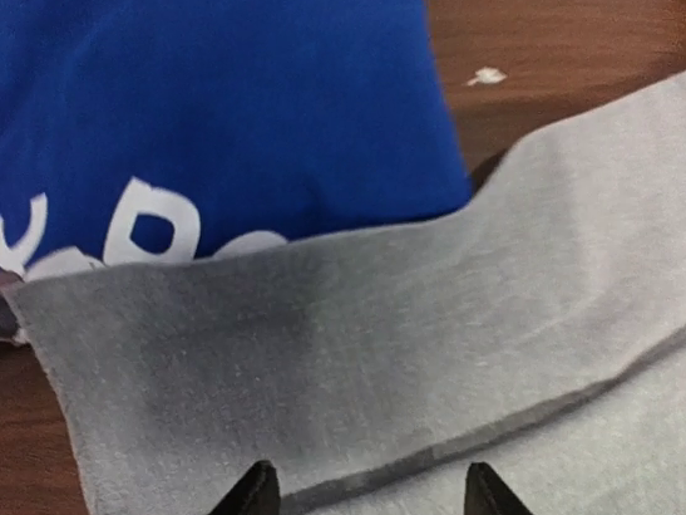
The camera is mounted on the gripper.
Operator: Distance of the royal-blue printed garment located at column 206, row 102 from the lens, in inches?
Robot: 4.3
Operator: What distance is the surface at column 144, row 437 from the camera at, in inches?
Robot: 4.9
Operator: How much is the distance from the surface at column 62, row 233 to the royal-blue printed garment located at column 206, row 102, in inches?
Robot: 2.3
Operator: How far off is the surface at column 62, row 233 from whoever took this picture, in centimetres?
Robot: 10.6
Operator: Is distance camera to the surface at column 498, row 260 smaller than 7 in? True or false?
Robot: true
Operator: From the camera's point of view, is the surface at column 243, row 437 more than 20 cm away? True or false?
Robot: false
